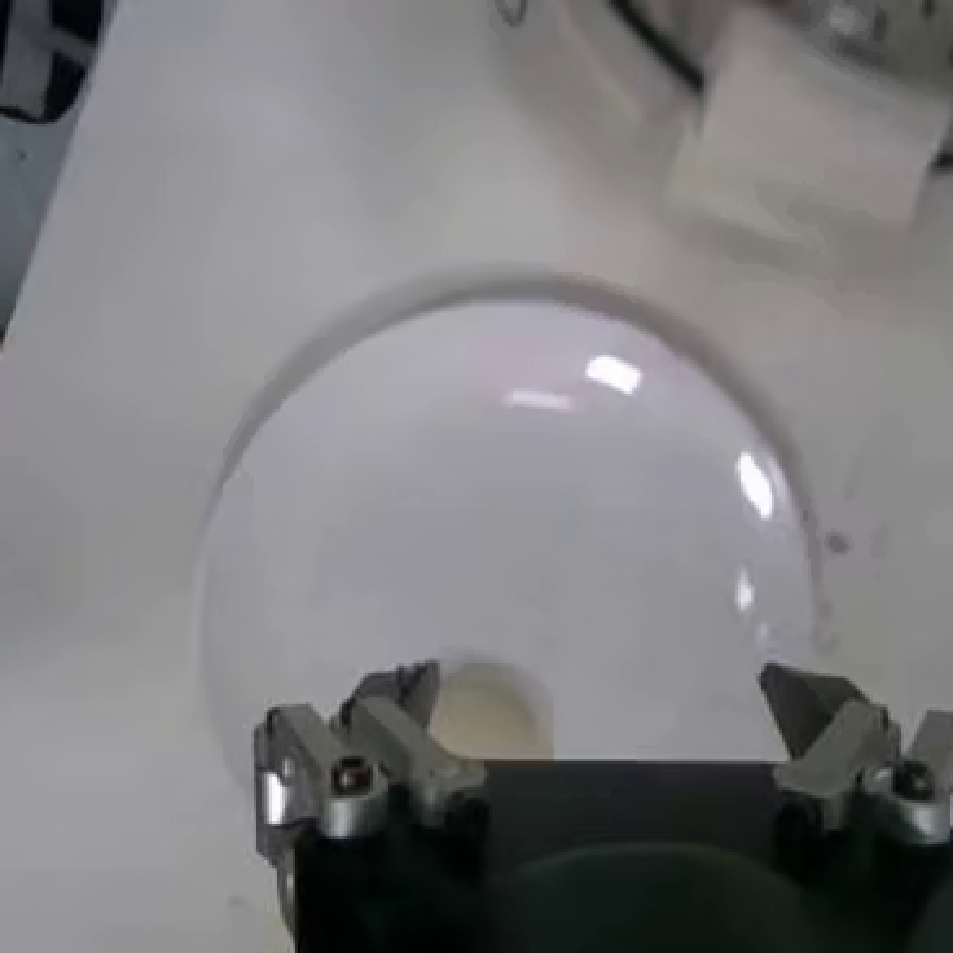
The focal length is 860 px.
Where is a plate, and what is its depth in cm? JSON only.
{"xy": [503, 521], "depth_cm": 44.7}
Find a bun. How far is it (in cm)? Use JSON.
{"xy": [477, 703], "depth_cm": 44.2}
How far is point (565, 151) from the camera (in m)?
0.46
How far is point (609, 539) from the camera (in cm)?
45.7
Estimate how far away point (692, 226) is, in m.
0.47
